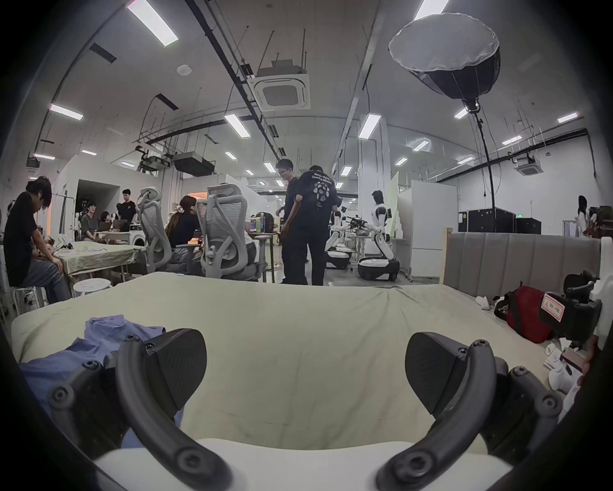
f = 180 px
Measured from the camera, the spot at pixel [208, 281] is 37.2 inches away.
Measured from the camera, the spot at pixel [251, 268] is 54.6 inches away.
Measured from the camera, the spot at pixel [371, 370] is 13.0 inches away.
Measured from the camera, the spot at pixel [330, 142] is 245.9 inches away.
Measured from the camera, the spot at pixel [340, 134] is 230.2 inches away.
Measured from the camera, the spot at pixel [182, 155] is 191.1 inches away.
